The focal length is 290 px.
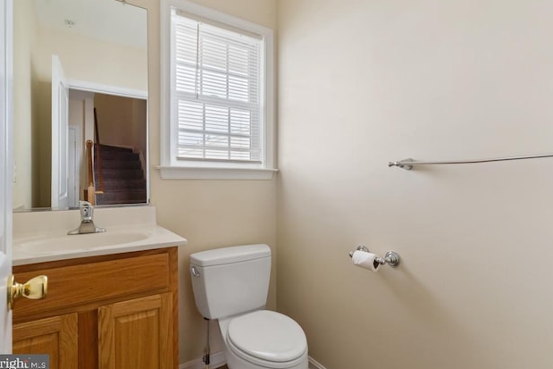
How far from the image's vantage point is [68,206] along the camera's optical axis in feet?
4.87

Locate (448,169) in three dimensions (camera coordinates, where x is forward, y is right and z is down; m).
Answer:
(1.16, 0.68, -0.06)

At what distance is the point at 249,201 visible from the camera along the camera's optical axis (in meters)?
2.00

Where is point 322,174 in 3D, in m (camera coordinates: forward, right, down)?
(1.73, 0.27, -0.06)

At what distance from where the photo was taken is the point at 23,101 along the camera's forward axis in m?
1.33

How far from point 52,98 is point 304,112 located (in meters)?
1.35

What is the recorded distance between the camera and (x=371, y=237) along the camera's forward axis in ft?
4.78

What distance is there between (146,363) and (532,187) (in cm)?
156

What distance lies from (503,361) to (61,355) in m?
1.55

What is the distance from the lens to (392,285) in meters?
1.36

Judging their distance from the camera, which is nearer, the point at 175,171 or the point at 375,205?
the point at 375,205

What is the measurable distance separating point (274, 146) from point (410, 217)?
109 centimetres

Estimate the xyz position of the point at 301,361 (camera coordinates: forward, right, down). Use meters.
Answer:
(1.29, 0.11, 0.77)

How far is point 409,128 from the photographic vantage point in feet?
4.24

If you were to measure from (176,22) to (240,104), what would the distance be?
1.98 feet

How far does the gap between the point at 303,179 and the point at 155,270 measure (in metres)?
1.02

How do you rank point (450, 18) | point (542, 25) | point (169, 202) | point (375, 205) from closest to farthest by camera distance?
1. point (542, 25)
2. point (450, 18)
3. point (375, 205)
4. point (169, 202)

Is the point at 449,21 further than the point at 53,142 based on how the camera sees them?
No

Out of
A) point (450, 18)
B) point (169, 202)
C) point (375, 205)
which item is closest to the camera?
point (450, 18)

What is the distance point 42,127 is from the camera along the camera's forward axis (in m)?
1.42

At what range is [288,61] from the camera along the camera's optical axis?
6.52ft

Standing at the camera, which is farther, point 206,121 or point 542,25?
point 206,121

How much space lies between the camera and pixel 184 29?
1.78 metres
